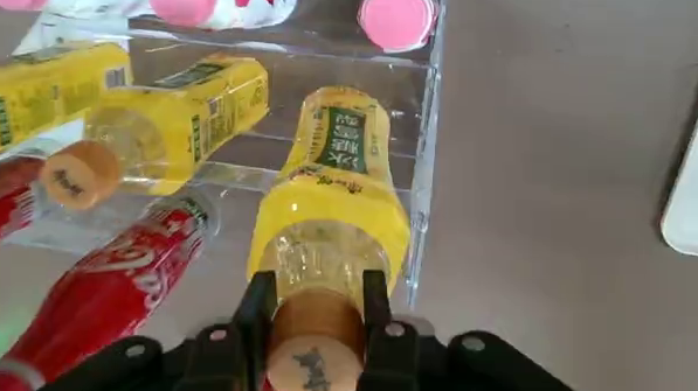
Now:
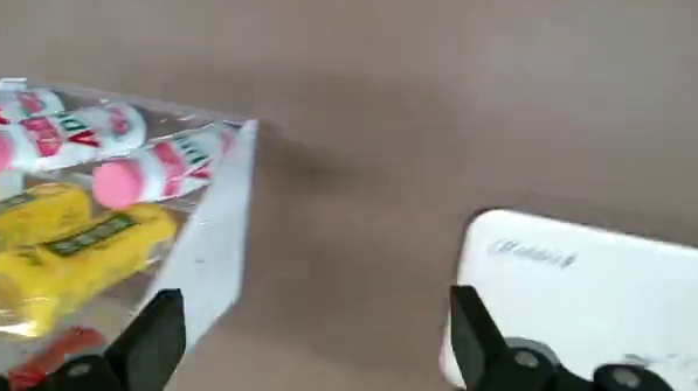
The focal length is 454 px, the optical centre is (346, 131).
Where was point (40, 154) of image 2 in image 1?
[235, 2]
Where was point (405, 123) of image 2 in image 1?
out of view
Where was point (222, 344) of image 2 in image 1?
hidden
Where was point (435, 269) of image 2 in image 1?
[660, 128]
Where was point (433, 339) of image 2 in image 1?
[647, 206]
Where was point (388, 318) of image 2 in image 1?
[597, 188]
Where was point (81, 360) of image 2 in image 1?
on the gripper
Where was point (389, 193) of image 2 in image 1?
[613, 44]
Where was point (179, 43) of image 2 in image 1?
out of view
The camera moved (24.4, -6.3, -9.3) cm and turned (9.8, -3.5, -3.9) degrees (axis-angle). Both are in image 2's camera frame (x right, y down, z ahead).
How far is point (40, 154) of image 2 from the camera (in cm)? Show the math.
Match in image 1: (235, 2)
Lens distortion: small
Without the rotation = (235, 2) rotated by (-9.8, 3.5, 3.9) degrees = (273, 78)
Disparity in x = 273 − 40 = 233 px
Pixels from centre = 273 − 346 = -73 px
Depth = (focal length × move right − pixels from centre × move ahead) / disparity = (454 × 24.4 − (-73) × (-9.3)) / 233 = (11077.6 − 678.9) / 233 = 10398.7 / 233 = 44.6 cm
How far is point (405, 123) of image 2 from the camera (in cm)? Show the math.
Match in image 1: out of view, so can't triangulate
Depth by eye ≈ 51.5 cm
